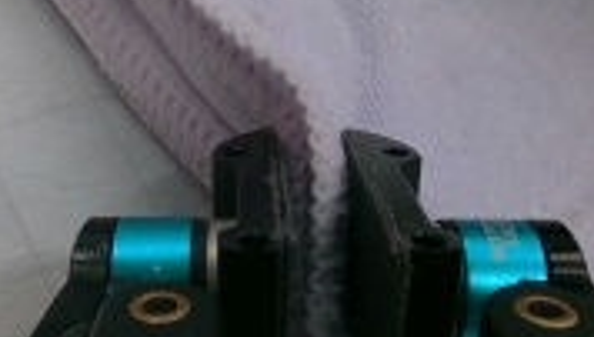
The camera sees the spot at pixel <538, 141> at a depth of 13.8 centimeters.
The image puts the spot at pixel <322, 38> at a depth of 12.6 centimeters.
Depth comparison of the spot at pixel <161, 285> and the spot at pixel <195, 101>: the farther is the spot at pixel <195, 101>.
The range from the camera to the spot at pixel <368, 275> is 8.2 centimeters.
